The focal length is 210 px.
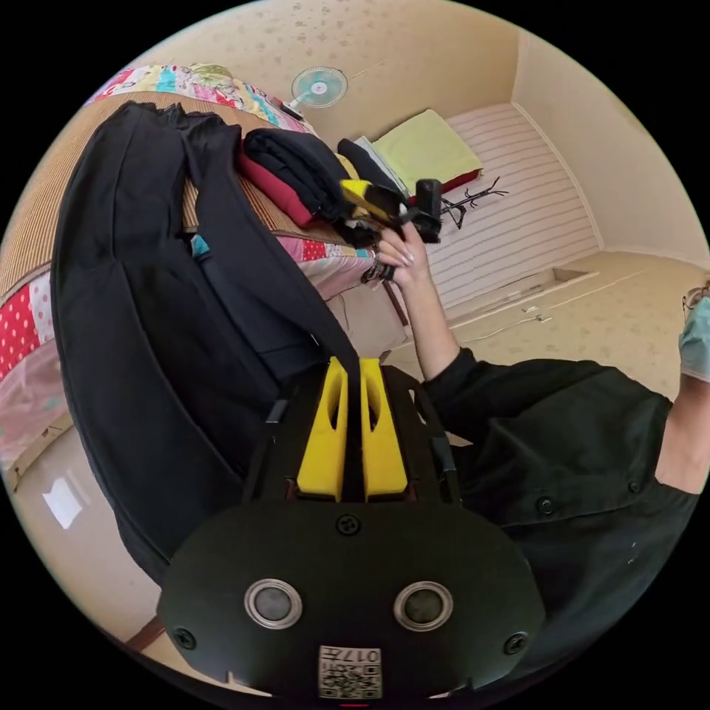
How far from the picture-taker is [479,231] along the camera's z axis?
6.260 ft

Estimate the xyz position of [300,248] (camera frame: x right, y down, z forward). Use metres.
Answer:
(-0.153, -0.302, 0.495)

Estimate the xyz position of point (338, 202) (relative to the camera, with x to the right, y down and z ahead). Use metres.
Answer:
(-0.054, -0.434, 0.468)

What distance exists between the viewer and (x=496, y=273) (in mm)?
2058

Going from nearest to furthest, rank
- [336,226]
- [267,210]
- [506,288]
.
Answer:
1. [267,210]
2. [336,226]
3. [506,288]

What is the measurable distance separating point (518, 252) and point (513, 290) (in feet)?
1.541

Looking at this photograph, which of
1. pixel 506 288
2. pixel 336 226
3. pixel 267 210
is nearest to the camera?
pixel 267 210

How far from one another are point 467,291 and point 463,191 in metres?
1.220

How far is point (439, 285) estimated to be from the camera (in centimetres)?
241.2

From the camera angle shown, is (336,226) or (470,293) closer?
(336,226)

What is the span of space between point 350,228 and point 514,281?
2327 mm

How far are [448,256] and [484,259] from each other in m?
0.437

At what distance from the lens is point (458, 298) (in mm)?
2406

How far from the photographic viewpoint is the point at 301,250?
499 mm

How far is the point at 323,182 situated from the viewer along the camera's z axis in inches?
16.39

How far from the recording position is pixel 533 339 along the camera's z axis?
34.61 inches

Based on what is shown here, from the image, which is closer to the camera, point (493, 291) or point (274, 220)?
point (274, 220)

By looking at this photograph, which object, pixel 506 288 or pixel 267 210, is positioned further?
pixel 506 288

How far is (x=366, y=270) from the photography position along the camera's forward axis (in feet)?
3.329

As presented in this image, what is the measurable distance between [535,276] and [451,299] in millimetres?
1138

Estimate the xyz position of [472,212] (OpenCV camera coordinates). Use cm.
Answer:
(132.2, -173.1, 183.0)

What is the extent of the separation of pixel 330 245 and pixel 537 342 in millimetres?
1069

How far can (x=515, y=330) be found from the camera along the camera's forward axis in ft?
3.545
